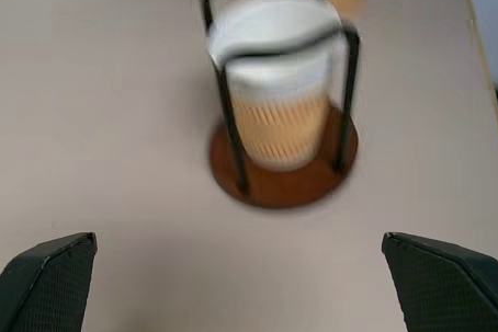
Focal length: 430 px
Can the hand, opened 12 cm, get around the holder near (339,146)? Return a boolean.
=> true
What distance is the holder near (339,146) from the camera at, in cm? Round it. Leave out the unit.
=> 28
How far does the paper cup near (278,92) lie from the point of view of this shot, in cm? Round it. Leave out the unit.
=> 23
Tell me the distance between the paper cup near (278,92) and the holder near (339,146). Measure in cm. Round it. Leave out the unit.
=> 8
